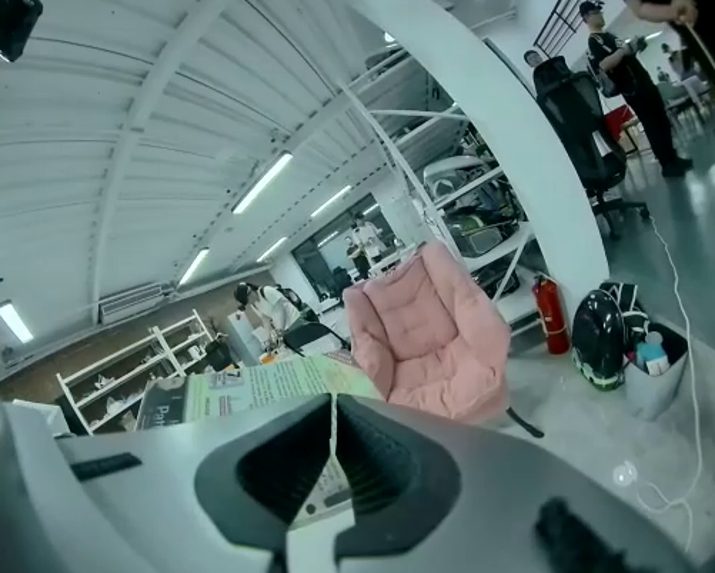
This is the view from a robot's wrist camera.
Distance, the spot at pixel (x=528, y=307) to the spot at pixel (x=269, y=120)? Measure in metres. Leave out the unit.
3.15
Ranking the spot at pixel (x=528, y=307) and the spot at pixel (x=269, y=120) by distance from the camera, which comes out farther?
spot at pixel (x=269, y=120)
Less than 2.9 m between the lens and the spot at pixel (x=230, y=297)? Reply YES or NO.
NO
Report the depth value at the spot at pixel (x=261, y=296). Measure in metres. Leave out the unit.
2.32
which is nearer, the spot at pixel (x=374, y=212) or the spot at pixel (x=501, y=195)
spot at pixel (x=501, y=195)
